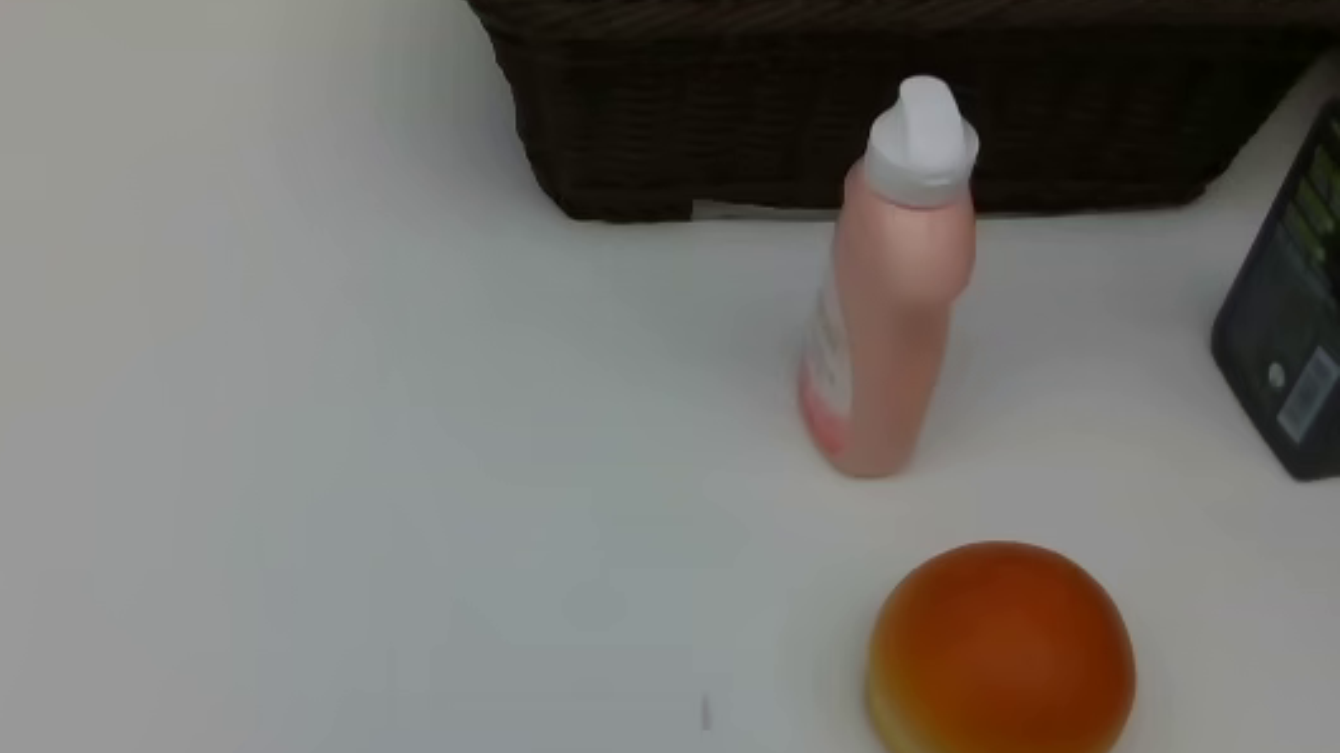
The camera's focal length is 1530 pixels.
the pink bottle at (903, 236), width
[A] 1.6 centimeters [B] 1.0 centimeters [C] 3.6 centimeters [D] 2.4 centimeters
[C] 3.6 centimeters
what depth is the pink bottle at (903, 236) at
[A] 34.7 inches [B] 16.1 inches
[B] 16.1 inches
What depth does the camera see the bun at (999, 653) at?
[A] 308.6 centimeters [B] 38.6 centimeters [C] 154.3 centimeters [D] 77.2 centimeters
[B] 38.6 centimeters
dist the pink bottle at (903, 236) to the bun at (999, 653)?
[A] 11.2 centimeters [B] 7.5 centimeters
[A] 11.2 centimeters
